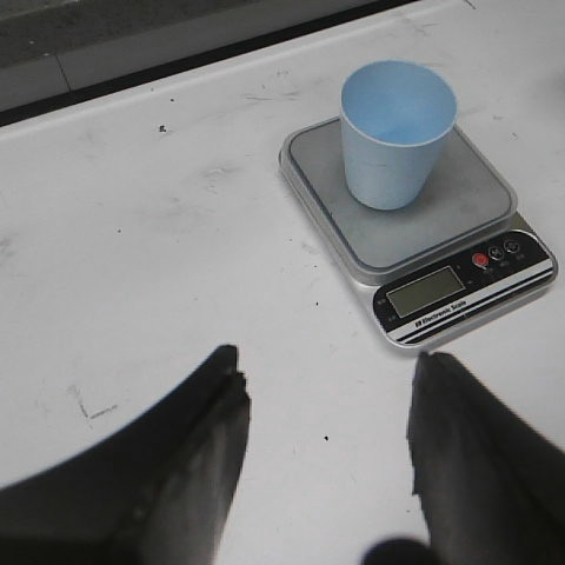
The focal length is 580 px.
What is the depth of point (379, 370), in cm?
39.6
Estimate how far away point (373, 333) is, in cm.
41.1
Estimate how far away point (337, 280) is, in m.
0.432
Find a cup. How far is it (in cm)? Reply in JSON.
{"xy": [398, 105], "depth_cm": 40.5}
